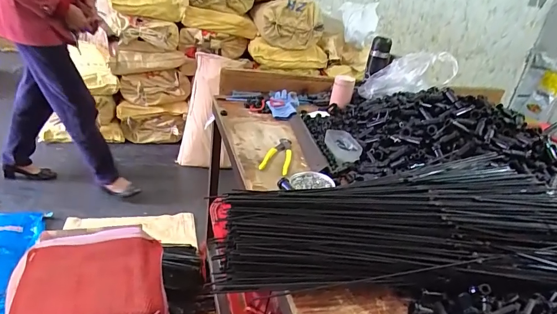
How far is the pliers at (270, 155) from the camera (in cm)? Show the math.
Edges: (290, 140), (281, 175)
Actual size parallel to the image plane ≈ 8.3 cm
Size in pixels = √((290 − 281)² + (175 − 140)²) = 36 px
Focal length ≈ 380 px
Distance = focal length × actual size ÷ size in pixels = 380 × 8.3 ÷ 36 = 87.6 cm
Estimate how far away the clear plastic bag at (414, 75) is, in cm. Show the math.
Edges: (358, 87), (458, 71)
Actual size parallel to the image plane ≈ 30.5 cm
Size in pixels = √((458 − 358)² + (87 − 71)²) = 101 px
Distance = focal length × actual size ÷ size in pixels = 380 × 30.5 ÷ 101 = 114.8 cm
